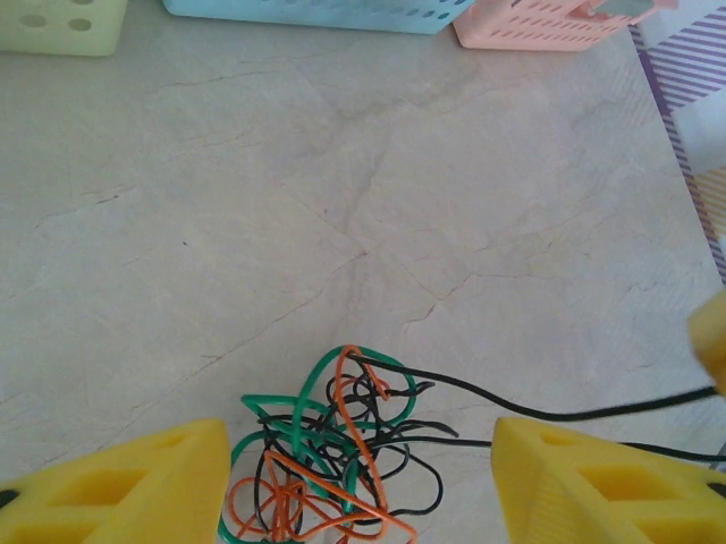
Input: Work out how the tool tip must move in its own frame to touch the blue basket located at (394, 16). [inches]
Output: right: 0.9, up: 3.8, forward: 9.7
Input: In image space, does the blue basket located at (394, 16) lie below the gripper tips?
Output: no
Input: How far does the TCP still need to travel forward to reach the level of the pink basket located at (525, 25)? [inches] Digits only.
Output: 11.7
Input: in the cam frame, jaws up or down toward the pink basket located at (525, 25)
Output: up
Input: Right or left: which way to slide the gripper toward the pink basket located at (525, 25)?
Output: right
